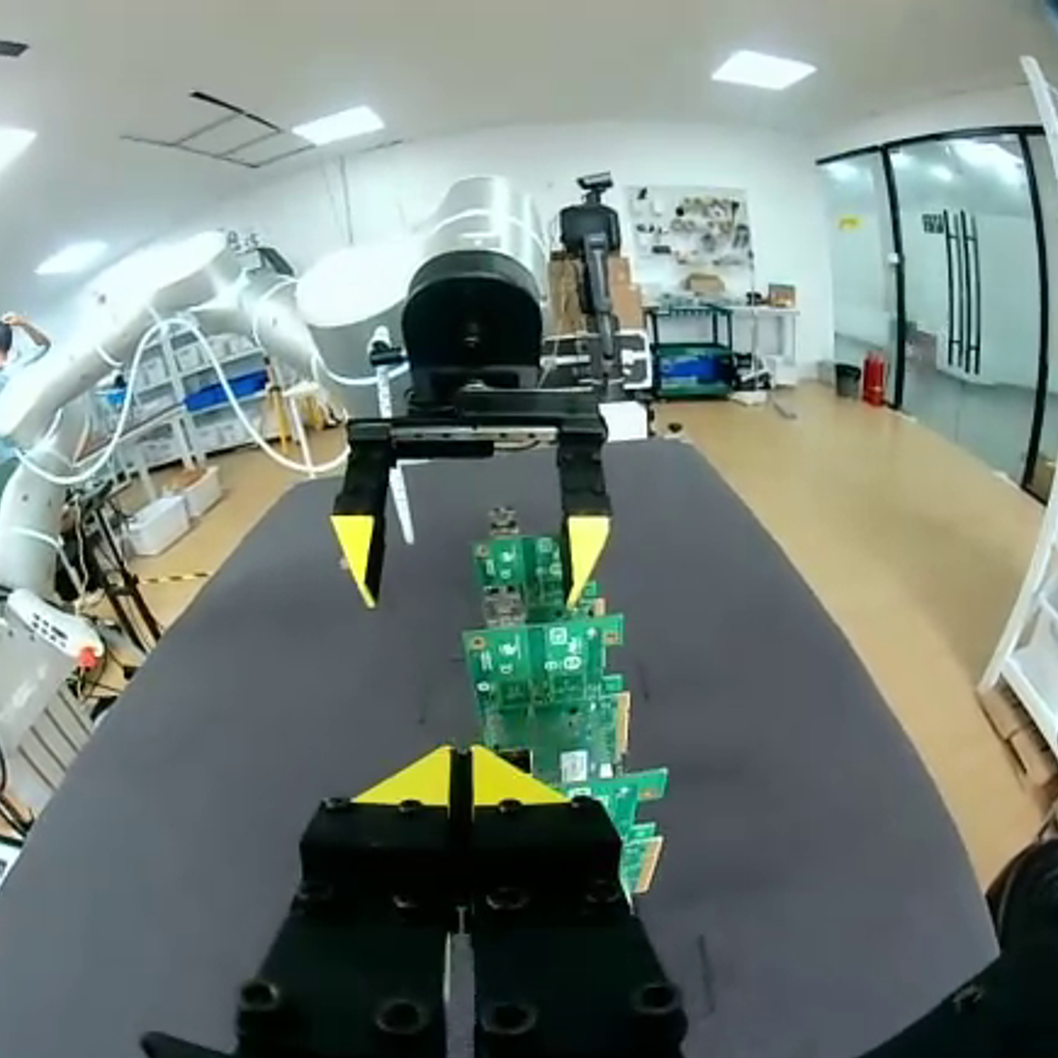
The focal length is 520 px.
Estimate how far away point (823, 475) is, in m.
2.174
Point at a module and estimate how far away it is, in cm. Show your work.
Location: (553, 711)
Endpoints: (481, 726), (624, 685)
Apparent size = √((624 - 481)² + (726 - 685)²) = 149 px
Real size ≈ 6.7 cm
Distance from the camera = focal length × real size / apparent size = 520 × 6.7 / 149 = 23.4 cm
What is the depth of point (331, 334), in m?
0.360
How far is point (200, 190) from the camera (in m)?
2.973
